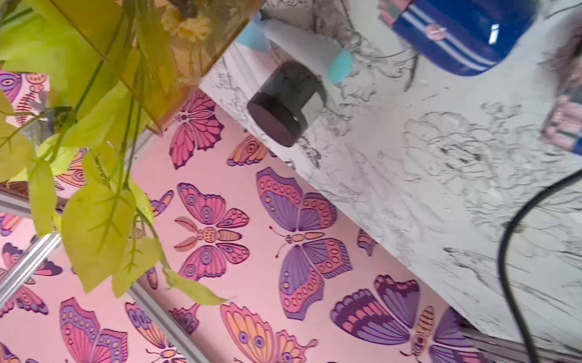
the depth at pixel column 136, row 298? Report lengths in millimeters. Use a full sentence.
The distance from the camera to pixel column 136, row 298 is 705 millimeters.
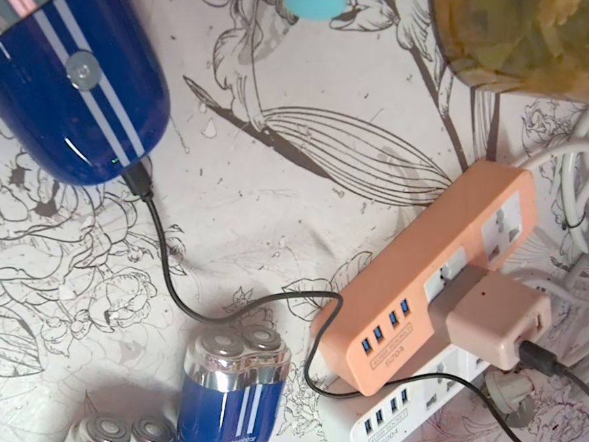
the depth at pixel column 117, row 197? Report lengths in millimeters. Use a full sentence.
The distance from the camera to pixel column 117, row 197 is 186 millimeters.
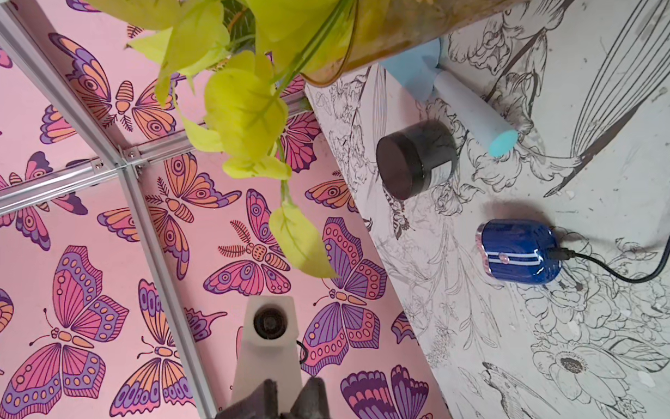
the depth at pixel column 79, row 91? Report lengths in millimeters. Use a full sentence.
The distance from the camera to pixel column 79, row 91 is 543 millimeters.
